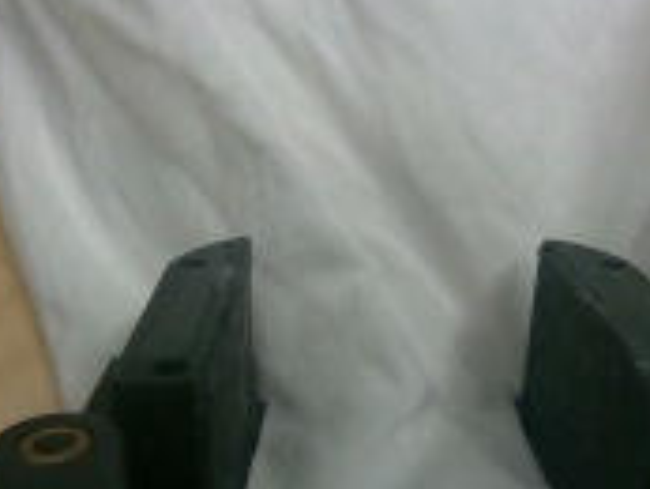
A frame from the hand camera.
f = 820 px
Operator: Estimate the distance between the camera and the cloth located at [351, 118].
Robot: about 129 mm
Operator: From this vantage point, how far off is the spot at [430, 122]?
Robot: about 129 mm
Operator: Please tell me whether the spot at [110, 351] or the spot at [411, 99] is farther from the camera.
Robot: the spot at [411, 99]
Operator: What's nearer the camera in this picture, the spot at [520, 340] or the spot at [411, 62]?
Robot: the spot at [520, 340]
Operator: How far is the spot at [212, 141] from me, looking through this camera?
Robot: about 121 mm
Operator: So how far away from us is the spot at [309, 223] in this picture?
Robot: about 113 mm
